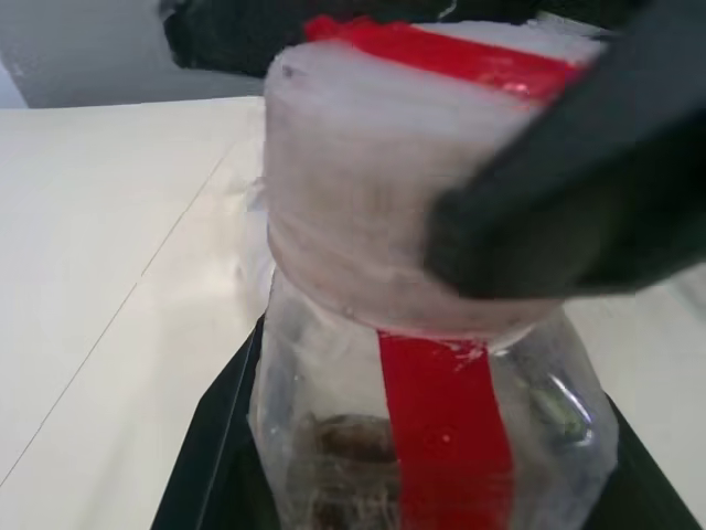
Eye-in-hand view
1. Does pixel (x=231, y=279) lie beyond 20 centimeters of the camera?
Yep
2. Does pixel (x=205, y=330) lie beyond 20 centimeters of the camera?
Yep
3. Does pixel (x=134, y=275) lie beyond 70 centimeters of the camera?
Nope
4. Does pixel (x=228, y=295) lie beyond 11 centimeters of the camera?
Yep
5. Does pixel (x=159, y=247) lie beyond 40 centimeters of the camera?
Nope
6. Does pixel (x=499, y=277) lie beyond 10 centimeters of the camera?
Nope
